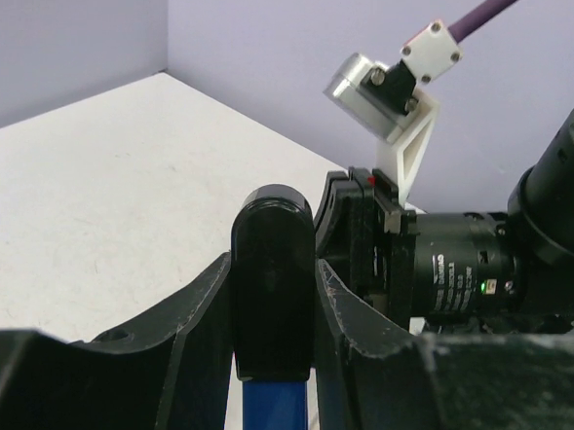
**What's the camera depth reading for point <85, 151>, in mm? A rough figure will do.**
Its depth is about 610 mm.

**Could you estimate how far point <371, 243> is from the camera, in mm? A rough figure will do.**
181 mm, roughly.

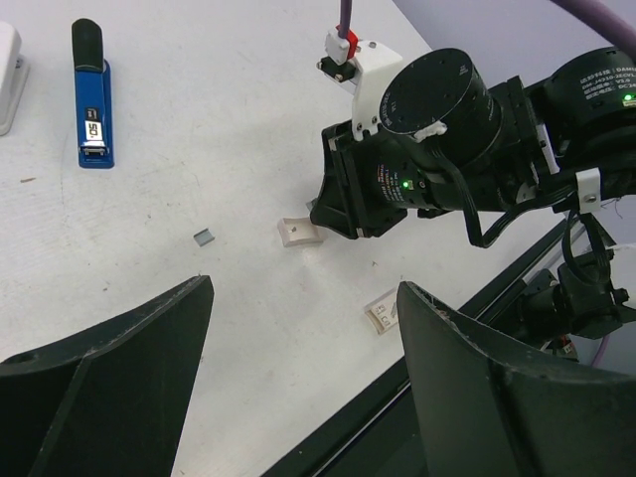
**What's the camera depth reading for point <496, 66>, in mm? A rough figure will do.**
Its depth is about 713 mm.

**Could you estimate how far point <493, 405> is from the camera, in mm? A rough figure will do.**
66 mm, roughly.

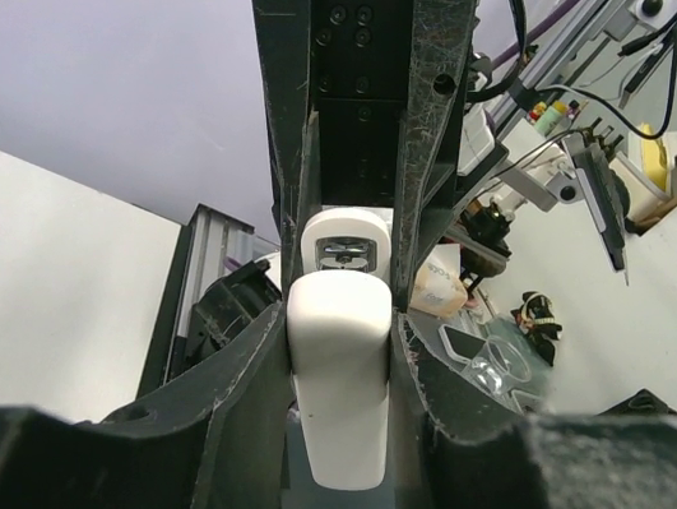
**What's the camera depth reading for point <172, 82>, in mm? A rough figure will do.**
Its depth is about 646 mm.

**Could you estimate how far point <528, 212> is from the camera, in mm? A rough figure will do.**
2823 mm, roughly.

